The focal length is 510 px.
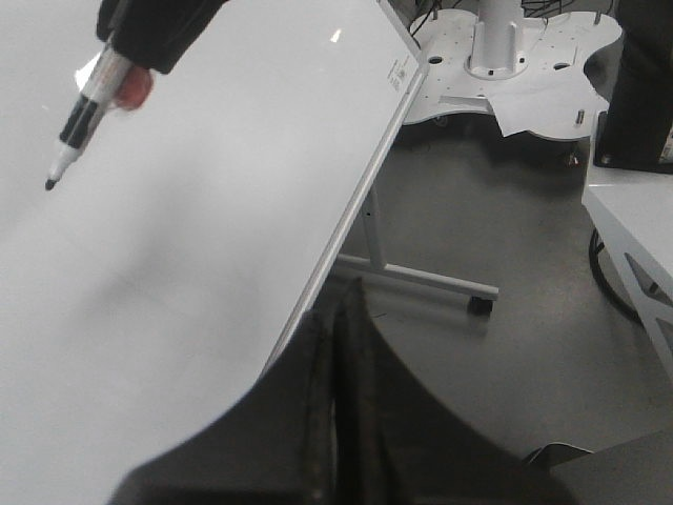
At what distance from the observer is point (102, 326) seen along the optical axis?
1.265 feet

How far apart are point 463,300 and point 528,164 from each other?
573 mm

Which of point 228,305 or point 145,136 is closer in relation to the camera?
point 145,136

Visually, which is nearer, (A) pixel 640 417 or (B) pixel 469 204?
(A) pixel 640 417

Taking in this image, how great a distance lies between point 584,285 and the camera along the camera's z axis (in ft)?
4.42

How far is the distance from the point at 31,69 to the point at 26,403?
0.768 ft

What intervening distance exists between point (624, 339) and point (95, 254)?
4.020 ft

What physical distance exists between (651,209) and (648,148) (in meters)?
0.05

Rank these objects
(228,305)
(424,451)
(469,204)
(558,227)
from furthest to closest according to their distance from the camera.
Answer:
(469,204) > (558,227) > (228,305) > (424,451)

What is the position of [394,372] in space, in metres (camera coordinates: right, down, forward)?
(0.010, 0.026, 0.092)

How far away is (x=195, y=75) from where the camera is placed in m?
0.47

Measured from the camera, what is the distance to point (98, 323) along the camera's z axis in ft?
1.26

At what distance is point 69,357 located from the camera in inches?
14.47

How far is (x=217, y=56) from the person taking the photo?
19.25 inches

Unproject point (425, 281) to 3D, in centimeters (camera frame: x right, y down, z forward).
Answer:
(22.9, 13.6, 134.4)

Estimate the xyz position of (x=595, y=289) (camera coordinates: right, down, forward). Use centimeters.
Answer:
(66.2, 15.5, 133.1)

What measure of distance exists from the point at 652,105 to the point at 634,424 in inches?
36.69

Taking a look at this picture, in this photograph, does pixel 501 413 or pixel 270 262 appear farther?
pixel 501 413

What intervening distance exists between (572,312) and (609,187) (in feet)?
3.08

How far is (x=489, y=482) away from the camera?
2.39 inches

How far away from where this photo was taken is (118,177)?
411mm

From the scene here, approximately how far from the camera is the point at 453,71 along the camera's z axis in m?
1.80

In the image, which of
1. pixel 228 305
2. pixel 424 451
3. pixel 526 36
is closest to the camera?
pixel 424 451
